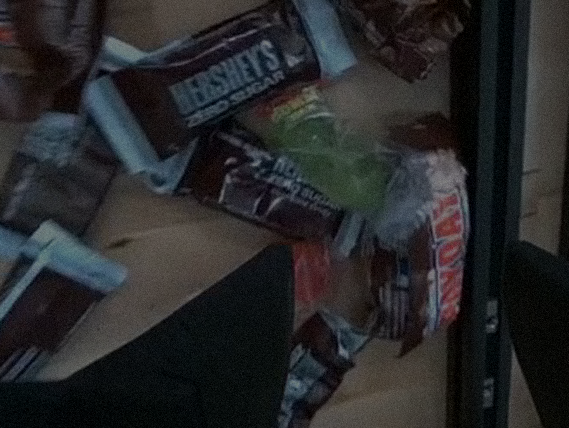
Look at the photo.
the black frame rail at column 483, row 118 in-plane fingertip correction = Right by 3.4 centimeters, up by 0.4 centimeters.
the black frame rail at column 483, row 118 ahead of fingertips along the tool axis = 9.3 centimeters.
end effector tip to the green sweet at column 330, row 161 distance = 7.7 centimeters.
